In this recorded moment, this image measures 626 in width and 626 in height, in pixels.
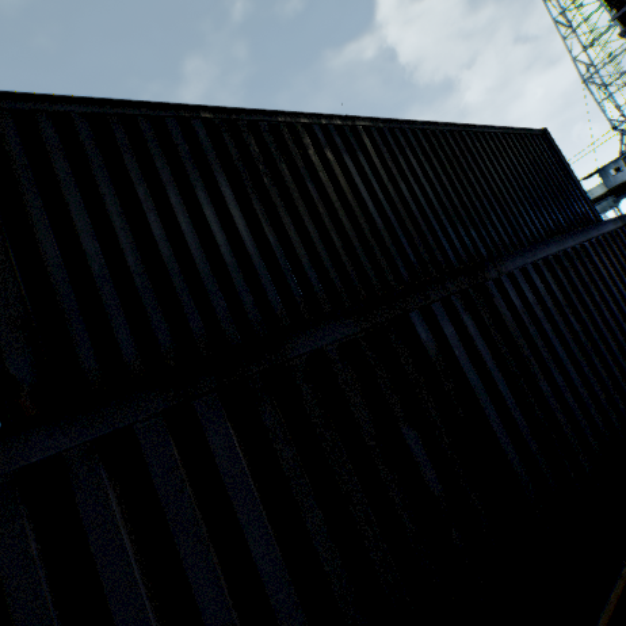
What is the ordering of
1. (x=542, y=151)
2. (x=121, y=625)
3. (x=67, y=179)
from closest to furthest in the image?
(x=121, y=625) → (x=67, y=179) → (x=542, y=151)

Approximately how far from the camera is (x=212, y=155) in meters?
4.74

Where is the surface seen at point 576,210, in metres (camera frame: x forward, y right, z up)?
(9.87, 6.25, 2.45)

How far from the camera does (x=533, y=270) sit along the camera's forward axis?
15.3 feet

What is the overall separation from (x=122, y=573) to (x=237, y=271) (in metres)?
2.93

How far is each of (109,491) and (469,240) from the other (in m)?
6.38

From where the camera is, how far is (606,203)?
1293 inches

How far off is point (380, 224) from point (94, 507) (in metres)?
4.81

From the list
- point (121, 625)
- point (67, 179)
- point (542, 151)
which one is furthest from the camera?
point (542, 151)

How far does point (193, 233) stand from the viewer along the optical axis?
14.0 feet

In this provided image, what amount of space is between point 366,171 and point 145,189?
320cm

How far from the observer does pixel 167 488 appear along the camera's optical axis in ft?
6.74

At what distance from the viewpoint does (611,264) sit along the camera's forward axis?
598cm

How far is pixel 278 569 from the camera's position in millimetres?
2182

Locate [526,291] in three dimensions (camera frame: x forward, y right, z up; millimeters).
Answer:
(4404, 2223, 235)

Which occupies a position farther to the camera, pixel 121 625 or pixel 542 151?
pixel 542 151

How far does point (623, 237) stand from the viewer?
663 centimetres

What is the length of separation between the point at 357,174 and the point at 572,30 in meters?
40.7

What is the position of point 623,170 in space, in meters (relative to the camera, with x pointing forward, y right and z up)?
(30.27, 22.80, 10.56)

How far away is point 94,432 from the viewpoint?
6.46ft

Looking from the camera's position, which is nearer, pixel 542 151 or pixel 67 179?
pixel 67 179

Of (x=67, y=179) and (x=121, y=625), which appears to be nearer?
(x=121, y=625)

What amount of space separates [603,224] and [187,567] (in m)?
7.04
